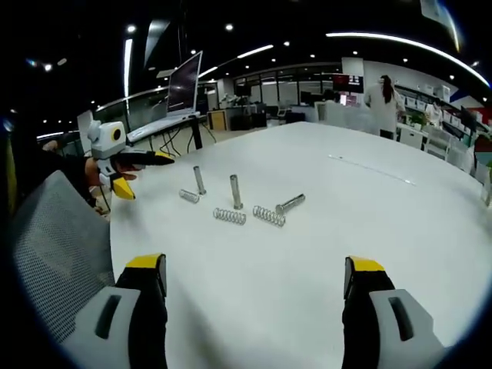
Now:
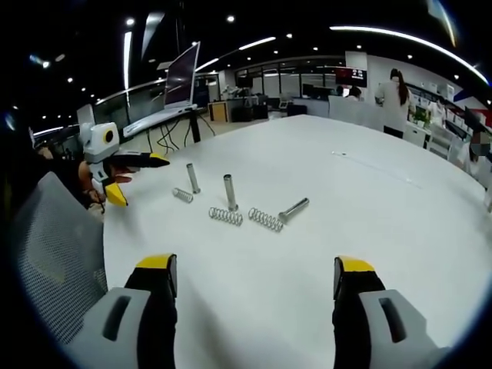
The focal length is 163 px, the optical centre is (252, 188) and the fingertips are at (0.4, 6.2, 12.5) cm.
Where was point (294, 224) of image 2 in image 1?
[291, 218]
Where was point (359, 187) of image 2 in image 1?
[355, 187]
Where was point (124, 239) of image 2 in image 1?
[129, 236]
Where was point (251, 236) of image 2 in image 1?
[254, 233]
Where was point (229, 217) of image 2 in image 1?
[233, 217]
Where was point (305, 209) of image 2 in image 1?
[301, 205]
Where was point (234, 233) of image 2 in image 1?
[237, 231]
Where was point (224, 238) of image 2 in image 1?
[227, 237]
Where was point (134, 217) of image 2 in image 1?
[139, 217]
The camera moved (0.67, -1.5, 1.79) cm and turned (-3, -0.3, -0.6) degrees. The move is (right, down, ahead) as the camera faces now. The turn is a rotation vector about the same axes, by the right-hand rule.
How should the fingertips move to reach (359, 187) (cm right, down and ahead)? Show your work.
Same point in image 1: (355, 187)
Lens distortion: too large to triangulate
Depth ≈ 27.4 cm
Right of the camera ≈ 21.3 cm
Down from the camera ≈ 0.0 cm
From the fingertips = (right, down, depth) - fingertips = (21.3, 0.0, 27.4) - (0.4, 6.2, 12.5) = (20.9, -6.2, 14.9) cm
Would closing now pinch that exact spot? no
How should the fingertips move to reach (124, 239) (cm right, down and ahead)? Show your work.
Same point in image 1: (129, 236)
Lens distortion: too large to triangulate
Depth ≈ 20.1 cm
Right of the camera ≈ -21.6 cm
Down from the camera ≈ 8.7 cm
From the fingertips = (right, down, depth) - fingertips = (-21.6, 8.7, 20.1) - (0.4, 6.2, 12.5) = (-22.0, 2.5, 7.6) cm
Would closing now pinch that exact spot? no
